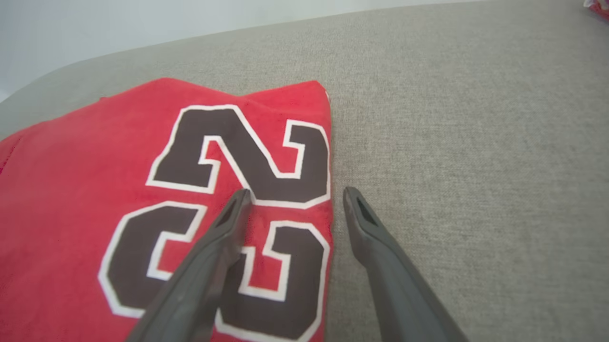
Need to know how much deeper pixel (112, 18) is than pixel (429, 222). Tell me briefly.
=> 15.9 inches.
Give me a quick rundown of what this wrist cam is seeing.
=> A folded piece of red fabric with dark, white-outlined numbers lies on a grey textured surface. Two dark gripper fingers reach in from the bottom, one over the fabric and one just to its right. A bit of something reddish shows at the top right corner.
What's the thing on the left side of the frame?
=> It's a folded piece of red fabric with dark numbers on it, like a sports jersey.
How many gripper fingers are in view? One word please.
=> Two
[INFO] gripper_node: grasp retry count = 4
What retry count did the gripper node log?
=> It logged a retry count of 4.
